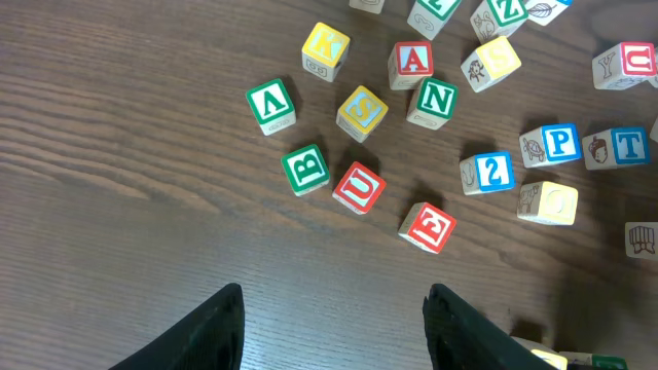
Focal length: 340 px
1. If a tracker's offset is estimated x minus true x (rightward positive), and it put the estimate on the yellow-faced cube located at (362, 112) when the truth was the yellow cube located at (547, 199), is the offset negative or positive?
Negative
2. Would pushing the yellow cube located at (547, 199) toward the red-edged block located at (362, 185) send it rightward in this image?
No
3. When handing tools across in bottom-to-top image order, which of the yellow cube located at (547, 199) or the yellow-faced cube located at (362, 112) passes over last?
The yellow-faced cube
